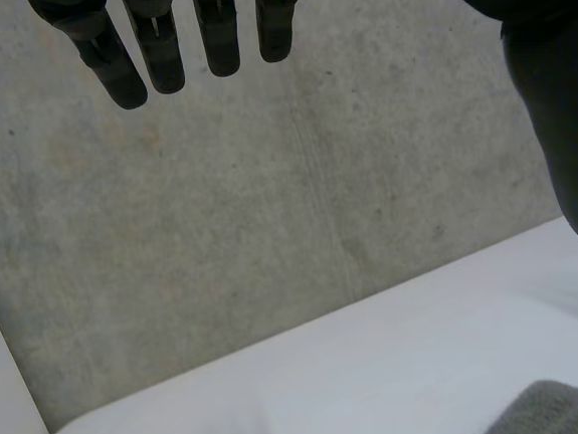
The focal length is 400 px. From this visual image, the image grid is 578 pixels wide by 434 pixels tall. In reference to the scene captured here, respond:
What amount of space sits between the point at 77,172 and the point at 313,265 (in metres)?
0.429

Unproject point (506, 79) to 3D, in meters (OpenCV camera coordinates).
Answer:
(0.438, -0.277, 0.787)

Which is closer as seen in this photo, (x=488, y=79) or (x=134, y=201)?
(x=134, y=201)

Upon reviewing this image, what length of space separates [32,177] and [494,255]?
2.727 ft

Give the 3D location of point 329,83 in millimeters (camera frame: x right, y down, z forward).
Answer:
(72, -239, 703)

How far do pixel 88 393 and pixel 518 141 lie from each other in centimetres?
94.3

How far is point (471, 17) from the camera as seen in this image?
75.3 centimetres

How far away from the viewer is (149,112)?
0.638 m

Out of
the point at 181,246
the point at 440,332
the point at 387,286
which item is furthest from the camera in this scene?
the point at 387,286

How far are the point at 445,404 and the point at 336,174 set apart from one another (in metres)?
0.412

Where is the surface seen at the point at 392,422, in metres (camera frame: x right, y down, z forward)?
(0.118, 0.234, 0.450)

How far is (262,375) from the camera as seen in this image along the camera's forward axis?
62.1 cm

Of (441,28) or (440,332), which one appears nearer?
(440,332)

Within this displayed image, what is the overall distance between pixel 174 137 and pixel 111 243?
0.204 meters

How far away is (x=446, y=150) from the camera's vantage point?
77.3cm

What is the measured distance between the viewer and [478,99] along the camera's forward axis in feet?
2.552

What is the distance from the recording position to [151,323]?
677 millimetres

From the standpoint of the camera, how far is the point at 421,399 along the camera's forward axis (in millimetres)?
470

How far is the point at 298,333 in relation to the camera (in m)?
0.712

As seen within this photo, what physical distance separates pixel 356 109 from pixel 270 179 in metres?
0.205

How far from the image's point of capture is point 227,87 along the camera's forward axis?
662 millimetres

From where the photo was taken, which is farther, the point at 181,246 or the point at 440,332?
the point at 181,246

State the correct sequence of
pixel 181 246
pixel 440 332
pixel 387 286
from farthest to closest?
pixel 387 286
pixel 181 246
pixel 440 332
